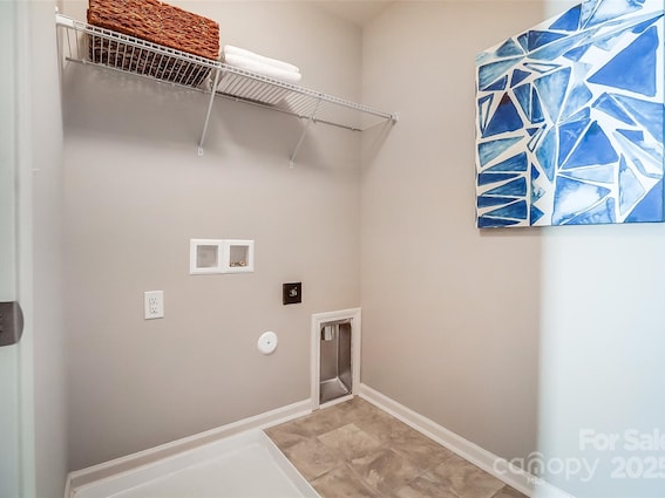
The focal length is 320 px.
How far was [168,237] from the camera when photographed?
150 cm

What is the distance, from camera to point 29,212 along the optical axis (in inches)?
23.1

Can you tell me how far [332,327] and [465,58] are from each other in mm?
1681

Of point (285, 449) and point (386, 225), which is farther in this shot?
point (386, 225)

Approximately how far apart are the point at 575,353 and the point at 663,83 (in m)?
0.94

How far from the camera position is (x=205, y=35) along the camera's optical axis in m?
1.32

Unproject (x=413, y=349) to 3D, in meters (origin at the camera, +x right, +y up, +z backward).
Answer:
(0.46, -0.58, -1.86)

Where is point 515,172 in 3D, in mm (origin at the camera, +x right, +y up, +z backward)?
(771, 323, -1387)

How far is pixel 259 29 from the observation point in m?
1.76

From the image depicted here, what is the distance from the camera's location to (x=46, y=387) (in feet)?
2.64

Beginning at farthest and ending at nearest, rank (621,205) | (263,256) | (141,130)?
(263,256)
(141,130)
(621,205)

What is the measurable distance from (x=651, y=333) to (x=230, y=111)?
76.7 inches

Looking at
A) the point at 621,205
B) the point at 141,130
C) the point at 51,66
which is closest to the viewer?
the point at 51,66

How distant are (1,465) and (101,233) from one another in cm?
101

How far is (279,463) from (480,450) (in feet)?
3.13

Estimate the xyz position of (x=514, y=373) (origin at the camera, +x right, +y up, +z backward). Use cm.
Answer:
(79, -54, -143)

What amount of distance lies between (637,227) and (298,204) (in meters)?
1.47

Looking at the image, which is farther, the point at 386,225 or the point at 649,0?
the point at 386,225

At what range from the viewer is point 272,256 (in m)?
1.82

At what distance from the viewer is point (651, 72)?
104cm

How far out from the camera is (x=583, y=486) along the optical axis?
4.05 ft

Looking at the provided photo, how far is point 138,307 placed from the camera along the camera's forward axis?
145cm
